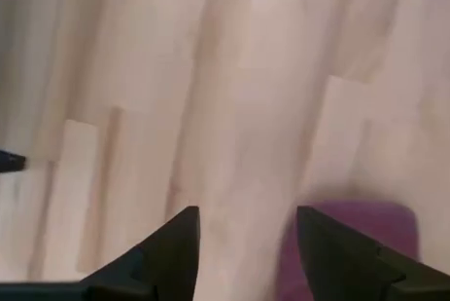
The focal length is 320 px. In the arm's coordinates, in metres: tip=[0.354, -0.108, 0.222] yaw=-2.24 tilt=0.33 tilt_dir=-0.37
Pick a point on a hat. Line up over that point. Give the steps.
Hat: at (385, 223)
Going straight down, the gripper lands at: (254, 178)
Gap right in the image ≈ 0.123 m
Gap up in the image ≈ -0.040 m
Image right, in the arm's axes = (cos(yaw), sin(yaw)) = (cos(-2.24), sin(-2.24)) = (-0.620, -0.784)
Image up, in the arm's axes = (-sin(yaw), cos(yaw)) = (0.784, -0.620)
Move = gap right * image right + gap up * image up = 0.123 * (-0.620, -0.784) + (-0.040) * (0.784, -0.620) = (-0.108, -0.072) m
Target = tip + move = (0.354, -0.108) + (-0.108, -0.072) = (0.246, -0.180) m
Length of the move = sqrt((-0.108)^2 + (-0.072)^2) = 0.130 m
Lined up before moving (within 0.02 m)? 0.130 >= 0.02, so no
